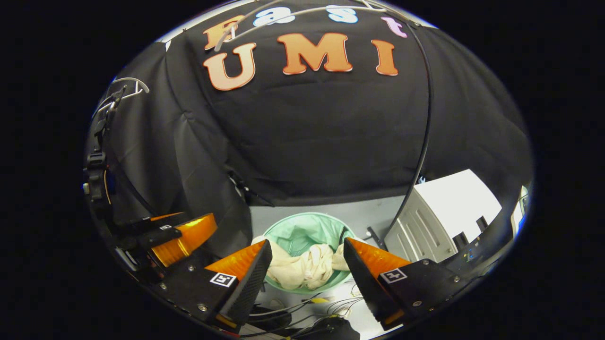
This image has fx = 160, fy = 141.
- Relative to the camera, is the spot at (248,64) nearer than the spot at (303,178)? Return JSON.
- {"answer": true}
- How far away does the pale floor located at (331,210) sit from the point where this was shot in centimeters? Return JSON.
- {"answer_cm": 116.5}
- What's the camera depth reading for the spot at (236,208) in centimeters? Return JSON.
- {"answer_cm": 107.9}
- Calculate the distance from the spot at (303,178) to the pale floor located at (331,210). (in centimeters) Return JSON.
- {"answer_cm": 38.0}
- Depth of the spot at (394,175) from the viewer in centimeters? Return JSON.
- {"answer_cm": 102.7}
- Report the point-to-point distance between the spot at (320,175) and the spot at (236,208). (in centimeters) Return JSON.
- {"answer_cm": 71.0}
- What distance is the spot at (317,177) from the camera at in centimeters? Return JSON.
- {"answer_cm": 105.2}
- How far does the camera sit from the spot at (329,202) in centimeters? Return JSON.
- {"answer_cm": 118.1}
